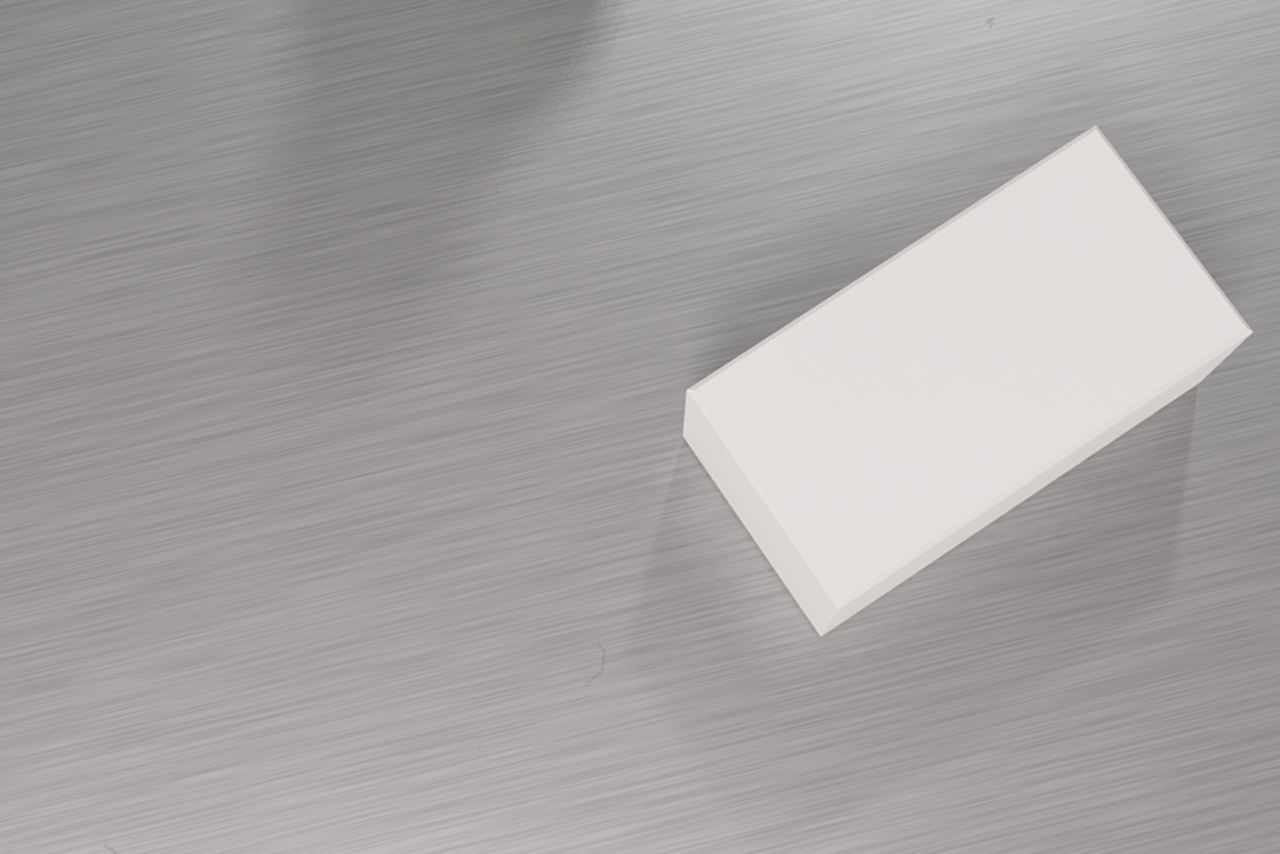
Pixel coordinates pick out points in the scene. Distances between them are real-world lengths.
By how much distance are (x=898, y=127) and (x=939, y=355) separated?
0.189 ft

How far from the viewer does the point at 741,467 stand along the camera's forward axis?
30.3 cm

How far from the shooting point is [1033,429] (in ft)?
0.996

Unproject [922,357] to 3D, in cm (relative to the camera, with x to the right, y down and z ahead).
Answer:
(4.1, -1.0, 30.6)

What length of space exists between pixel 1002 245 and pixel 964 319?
0.042 ft

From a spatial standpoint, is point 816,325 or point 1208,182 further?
point 1208,182

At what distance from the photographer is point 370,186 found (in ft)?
1.136

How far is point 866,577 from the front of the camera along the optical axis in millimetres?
299

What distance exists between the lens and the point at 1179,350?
1.005ft

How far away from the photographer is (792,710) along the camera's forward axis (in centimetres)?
32.6

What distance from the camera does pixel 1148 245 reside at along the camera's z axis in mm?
310

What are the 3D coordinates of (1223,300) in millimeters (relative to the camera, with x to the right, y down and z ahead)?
(86, -19, 308)

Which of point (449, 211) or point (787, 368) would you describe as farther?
point (449, 211)

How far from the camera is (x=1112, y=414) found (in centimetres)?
30.4

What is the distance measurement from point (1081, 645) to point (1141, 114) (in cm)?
9.0

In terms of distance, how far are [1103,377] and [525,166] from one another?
103mm

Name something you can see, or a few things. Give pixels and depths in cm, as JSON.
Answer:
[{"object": "box", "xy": [959, 378], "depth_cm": 30.5}]

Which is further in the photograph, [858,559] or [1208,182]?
[1208,182]
